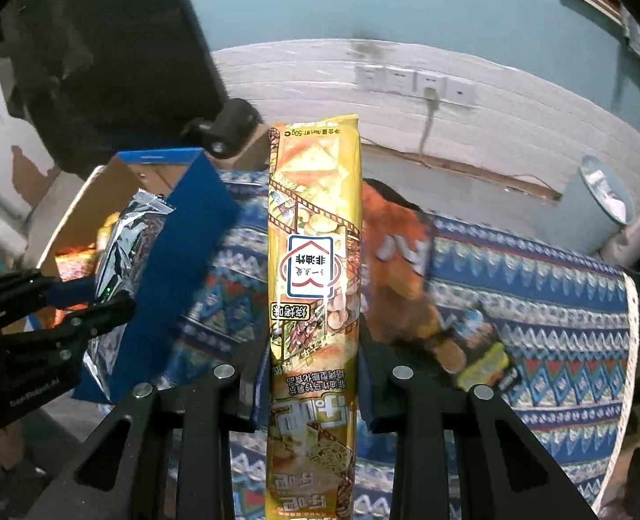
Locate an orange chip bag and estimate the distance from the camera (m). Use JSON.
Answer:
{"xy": [396, 259], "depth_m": 0.224}

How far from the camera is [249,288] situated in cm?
29.7

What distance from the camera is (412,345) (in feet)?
0.778

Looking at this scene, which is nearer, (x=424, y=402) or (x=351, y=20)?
(x=424, y=402)

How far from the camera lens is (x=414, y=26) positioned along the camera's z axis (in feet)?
1.521

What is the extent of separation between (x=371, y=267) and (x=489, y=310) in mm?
161

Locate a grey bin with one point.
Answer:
[600,197]

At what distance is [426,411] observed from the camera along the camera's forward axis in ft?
0.199

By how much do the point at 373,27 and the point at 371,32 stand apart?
0.017 metres

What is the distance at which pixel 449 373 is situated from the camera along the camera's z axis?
22.3 centimetres

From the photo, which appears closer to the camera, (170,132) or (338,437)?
(338,437)

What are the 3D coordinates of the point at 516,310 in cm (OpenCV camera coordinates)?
(23.0, 6.0, 25.6)

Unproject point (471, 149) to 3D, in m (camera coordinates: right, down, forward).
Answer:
(0.485, -0.348, 0.723)

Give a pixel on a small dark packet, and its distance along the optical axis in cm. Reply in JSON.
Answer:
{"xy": [484, 352], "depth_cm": 22.3}

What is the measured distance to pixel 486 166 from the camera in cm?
75.1

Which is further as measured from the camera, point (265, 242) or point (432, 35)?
point (432, 35)

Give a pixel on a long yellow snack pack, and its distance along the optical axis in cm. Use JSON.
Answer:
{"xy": [315, 276], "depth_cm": 10.1}

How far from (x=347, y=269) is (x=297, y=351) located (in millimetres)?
36

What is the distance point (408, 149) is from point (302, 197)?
865mm

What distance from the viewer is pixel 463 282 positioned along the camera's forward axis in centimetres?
27.9

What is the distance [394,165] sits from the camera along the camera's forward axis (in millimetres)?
860
